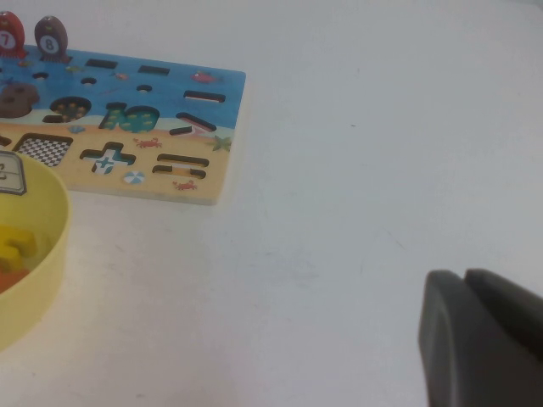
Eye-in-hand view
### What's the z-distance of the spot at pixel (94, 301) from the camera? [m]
Roughly 0.274 m

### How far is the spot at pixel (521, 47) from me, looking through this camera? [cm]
Roughly 54.5 cm

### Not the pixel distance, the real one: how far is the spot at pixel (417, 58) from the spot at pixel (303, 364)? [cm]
Roughly 37.4 cm

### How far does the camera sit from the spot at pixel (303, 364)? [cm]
Roughly 24.9 cm

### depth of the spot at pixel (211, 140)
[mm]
Roughly 385 mm

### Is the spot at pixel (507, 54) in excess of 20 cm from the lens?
Yep

